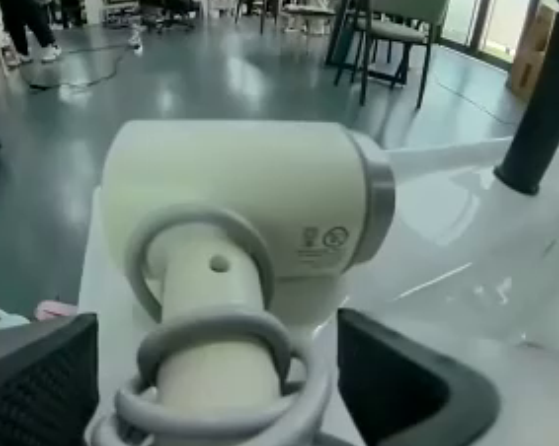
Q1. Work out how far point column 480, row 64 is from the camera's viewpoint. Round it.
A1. 3.5 meters

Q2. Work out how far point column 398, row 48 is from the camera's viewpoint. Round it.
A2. 2.9 meters

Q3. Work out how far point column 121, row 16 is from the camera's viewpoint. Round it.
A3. 3.6 meters

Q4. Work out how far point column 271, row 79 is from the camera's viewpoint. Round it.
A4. 1.9 meters

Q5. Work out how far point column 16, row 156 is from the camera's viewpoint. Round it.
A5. 0.9 meters

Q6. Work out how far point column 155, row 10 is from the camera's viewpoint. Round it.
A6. 3.1 meters

